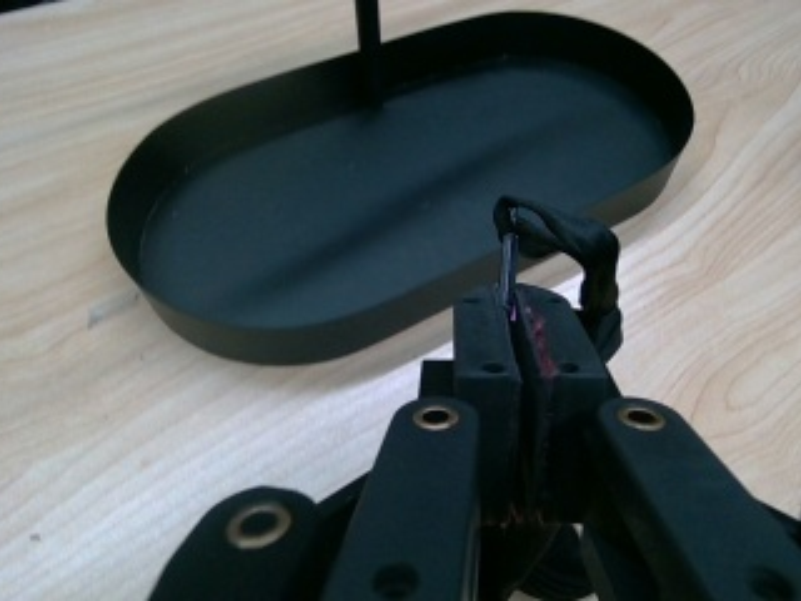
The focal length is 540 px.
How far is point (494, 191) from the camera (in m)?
0.28
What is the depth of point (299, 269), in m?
0.24
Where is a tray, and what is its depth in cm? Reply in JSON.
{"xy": [236, 336], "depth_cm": 20.3}
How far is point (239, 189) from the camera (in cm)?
27.2
